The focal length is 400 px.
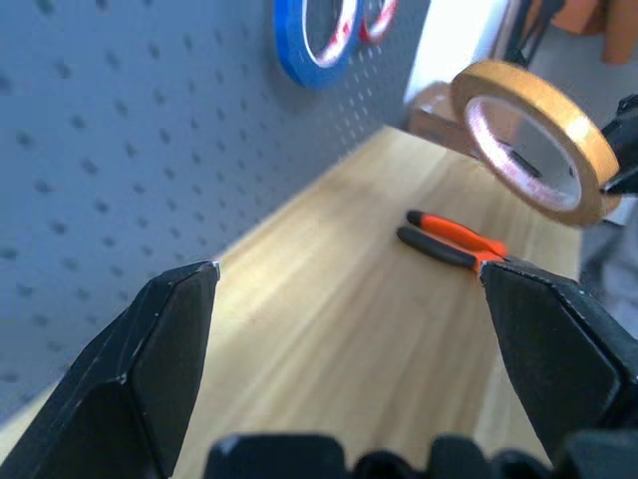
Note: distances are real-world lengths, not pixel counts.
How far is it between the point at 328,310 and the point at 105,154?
0.625 ft

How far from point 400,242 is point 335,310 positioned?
114mm

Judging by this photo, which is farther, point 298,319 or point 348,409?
point 298,319

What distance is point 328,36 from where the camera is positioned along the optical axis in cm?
31.6

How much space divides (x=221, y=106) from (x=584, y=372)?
0.25 meters

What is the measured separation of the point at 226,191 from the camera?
313mm

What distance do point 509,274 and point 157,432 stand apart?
0.08 meters

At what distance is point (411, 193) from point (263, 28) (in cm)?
25.9

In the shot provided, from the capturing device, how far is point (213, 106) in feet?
0.85

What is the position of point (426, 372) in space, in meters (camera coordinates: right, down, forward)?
(0.077, 0.094, 0.283)

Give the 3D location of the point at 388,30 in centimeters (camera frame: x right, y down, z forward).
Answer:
(7.7, -23.5, 43.4)

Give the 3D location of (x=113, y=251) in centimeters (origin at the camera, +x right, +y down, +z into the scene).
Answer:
(-12.4, 0.6, 23.7)

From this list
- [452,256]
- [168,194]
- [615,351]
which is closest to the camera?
[615,351]

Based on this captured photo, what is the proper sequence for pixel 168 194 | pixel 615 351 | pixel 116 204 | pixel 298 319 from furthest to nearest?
1. pixel 298 319
2. pixel 168 194
3. pixel 116 204
4. pixel 615 351

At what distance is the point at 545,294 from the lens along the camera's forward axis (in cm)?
7.9

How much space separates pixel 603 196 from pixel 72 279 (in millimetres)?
325

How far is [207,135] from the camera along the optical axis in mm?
266

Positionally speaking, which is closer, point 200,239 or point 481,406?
point 481,406

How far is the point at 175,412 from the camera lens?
0.239ft

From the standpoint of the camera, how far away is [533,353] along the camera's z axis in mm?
82

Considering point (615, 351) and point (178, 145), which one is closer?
point (615, 351)

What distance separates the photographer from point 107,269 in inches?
9.40

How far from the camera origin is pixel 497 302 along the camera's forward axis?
0.10 metres
